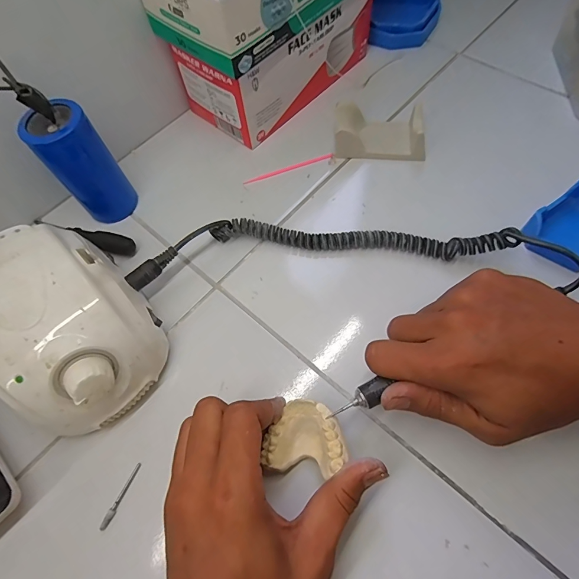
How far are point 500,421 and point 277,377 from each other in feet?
0.498

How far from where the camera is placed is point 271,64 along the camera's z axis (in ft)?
1.090

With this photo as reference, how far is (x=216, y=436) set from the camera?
0.710 feet

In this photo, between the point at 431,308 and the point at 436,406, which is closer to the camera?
the point at 436,406

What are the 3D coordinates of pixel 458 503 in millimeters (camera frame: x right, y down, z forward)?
(112, 141, 241)

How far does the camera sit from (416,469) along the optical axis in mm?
252

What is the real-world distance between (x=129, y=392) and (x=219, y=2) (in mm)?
284

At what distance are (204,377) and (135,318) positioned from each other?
71mm

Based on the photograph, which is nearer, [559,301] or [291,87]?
[559,301]

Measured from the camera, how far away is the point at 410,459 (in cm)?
25.5

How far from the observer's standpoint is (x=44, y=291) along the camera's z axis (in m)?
0.240

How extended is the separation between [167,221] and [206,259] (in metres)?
0.111

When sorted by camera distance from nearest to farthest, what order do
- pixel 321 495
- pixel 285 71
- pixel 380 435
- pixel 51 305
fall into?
pixel 321 495 → pixel 51 305 → pixel 380 435 → pixel 285 71

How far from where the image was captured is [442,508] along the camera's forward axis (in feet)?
0.790

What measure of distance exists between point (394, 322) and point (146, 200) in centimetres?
29.8

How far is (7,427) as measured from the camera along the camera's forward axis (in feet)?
0.910

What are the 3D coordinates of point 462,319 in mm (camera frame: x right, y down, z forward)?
(104, 18, 219)

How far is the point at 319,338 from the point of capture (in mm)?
300

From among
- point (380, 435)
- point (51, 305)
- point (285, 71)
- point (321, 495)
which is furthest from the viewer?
point (285, 71)

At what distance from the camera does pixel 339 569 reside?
22.5 cm

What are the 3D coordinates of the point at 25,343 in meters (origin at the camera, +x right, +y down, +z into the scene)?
(-0.165, 0.034, 0.228)

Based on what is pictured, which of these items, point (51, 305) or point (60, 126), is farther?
point (60, 126)

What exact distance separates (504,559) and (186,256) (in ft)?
1.062
